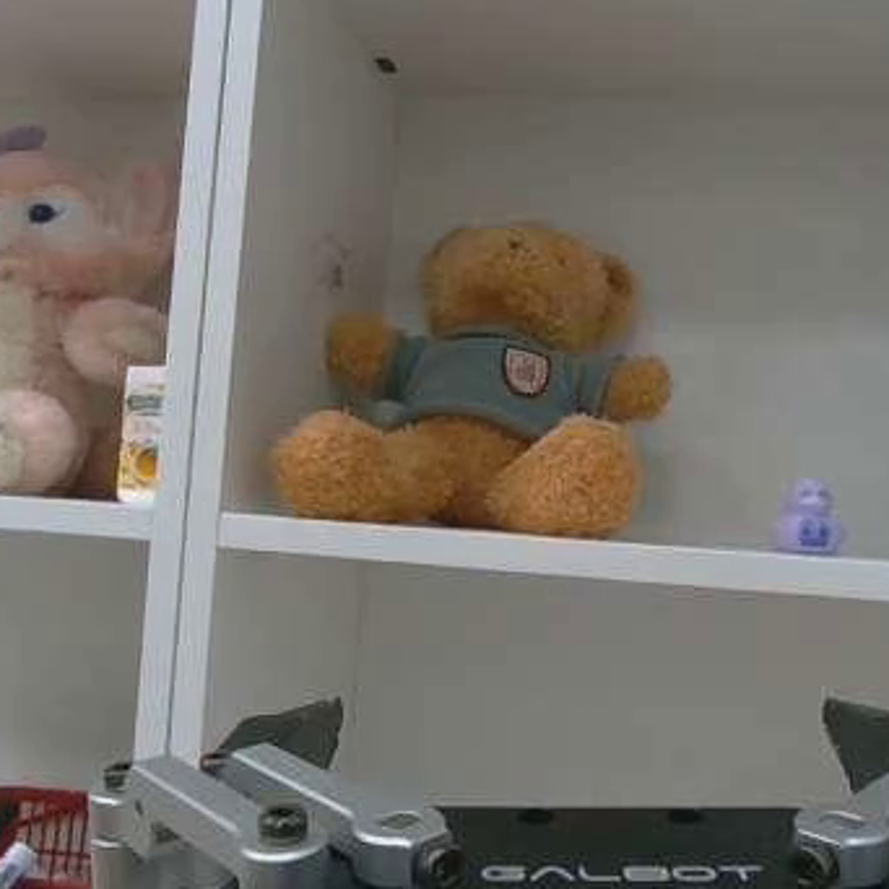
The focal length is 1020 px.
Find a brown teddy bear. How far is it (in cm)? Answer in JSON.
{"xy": [500, 432], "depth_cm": 61.7}
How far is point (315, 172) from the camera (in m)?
0.627
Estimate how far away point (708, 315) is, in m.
0.726
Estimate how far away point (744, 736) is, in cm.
71.1
